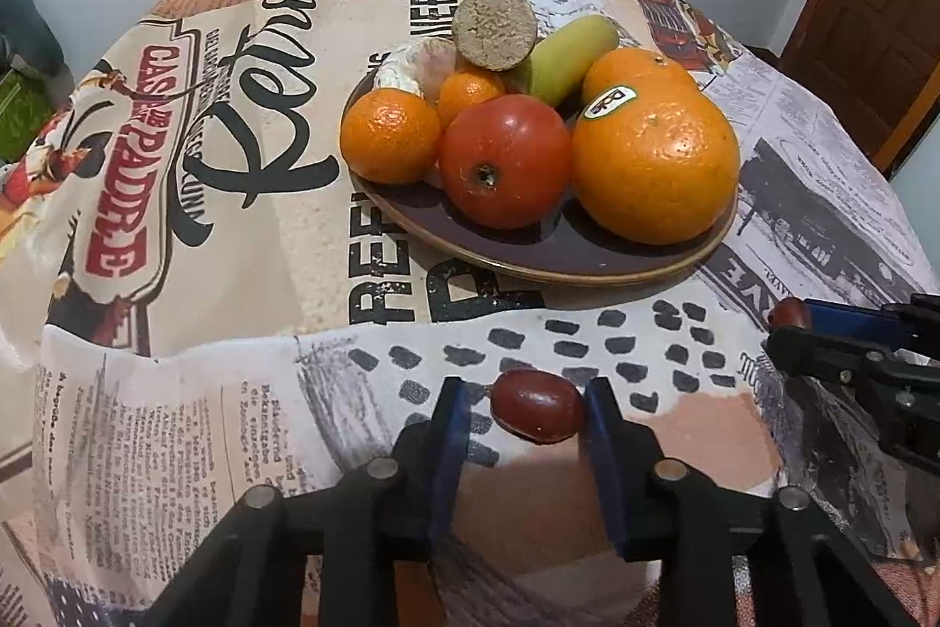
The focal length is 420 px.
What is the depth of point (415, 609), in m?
0.084
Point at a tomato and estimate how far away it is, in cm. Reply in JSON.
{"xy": [504, 162], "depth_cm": 12.8}
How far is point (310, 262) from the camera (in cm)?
14.1
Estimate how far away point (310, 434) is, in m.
0.110
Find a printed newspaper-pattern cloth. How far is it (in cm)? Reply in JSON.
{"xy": [222, 225], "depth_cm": 14.5}
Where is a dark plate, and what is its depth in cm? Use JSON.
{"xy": [595, 260], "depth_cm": 15.1}
